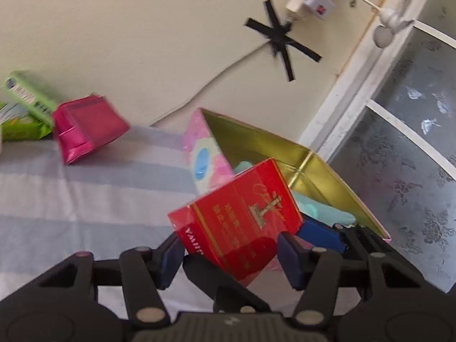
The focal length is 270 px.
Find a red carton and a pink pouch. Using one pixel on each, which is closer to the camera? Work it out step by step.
Red carton: at (235, 223), depth ~ 15.0 cm
Pink pouch: at (87, 124), depth ~ 27.8 cm
Compare the depths: 15.0 < 27.8
Closer: red carton
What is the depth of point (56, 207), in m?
0.22
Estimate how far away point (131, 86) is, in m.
0.42
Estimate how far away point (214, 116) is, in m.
0.50
